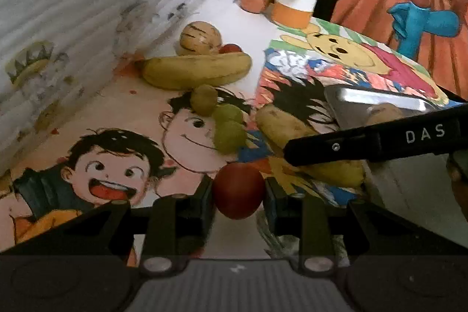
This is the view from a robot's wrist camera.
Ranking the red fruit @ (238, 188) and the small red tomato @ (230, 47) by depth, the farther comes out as the small red tomato.
